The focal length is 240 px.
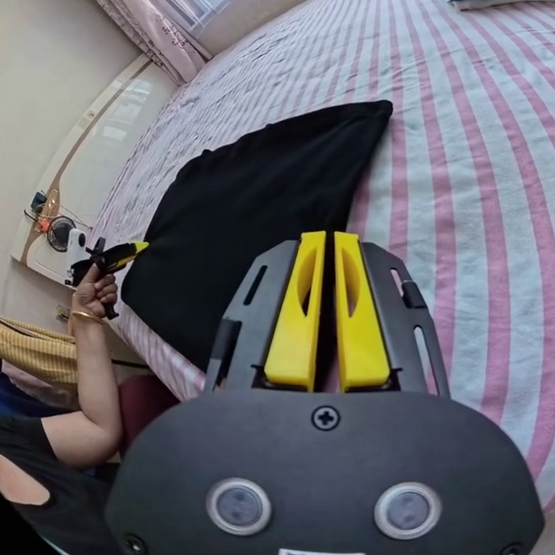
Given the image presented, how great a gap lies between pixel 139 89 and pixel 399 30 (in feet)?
10.099

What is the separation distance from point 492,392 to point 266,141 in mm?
535

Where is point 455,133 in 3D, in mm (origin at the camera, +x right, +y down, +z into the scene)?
(216, -176, 202)

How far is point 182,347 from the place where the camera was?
39.2 centimetres

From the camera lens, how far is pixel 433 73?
24.1cm

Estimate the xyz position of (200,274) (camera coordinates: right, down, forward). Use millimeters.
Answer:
(-147, -2, 447)

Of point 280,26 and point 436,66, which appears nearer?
point 436,66

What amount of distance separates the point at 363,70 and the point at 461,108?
28.4 cm

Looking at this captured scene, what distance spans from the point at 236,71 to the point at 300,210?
137.1 centimetres

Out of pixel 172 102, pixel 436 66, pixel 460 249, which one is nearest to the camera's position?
pixel 460 249

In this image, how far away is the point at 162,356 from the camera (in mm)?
464

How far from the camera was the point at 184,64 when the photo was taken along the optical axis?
2035 mm

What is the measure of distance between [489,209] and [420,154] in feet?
0.381

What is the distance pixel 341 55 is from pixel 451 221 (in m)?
0.600

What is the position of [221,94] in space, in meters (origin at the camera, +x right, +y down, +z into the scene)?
(-0.343, -0.926, 1.012)

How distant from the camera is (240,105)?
2.409ft

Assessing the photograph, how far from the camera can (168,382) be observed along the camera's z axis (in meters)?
0.457

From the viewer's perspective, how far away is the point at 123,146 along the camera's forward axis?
212.8 centimetres

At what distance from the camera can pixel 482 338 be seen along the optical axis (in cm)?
15.2

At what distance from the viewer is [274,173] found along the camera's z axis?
1.289ft

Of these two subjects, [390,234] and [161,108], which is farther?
[161,108]

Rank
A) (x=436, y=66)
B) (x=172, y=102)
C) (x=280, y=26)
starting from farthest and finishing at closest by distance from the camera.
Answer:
(x=172, y=102) > (x=280, y=26) > (x=436, y=66)
